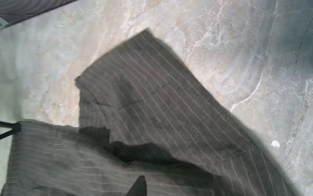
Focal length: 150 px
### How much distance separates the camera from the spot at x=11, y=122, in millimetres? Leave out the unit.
480

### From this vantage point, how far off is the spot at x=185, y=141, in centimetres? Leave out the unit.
21.2

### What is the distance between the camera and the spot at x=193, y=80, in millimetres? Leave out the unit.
211

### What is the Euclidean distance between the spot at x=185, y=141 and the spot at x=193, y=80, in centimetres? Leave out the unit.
8.1

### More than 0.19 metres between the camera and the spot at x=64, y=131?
Yes.

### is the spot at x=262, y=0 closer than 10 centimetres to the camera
No.

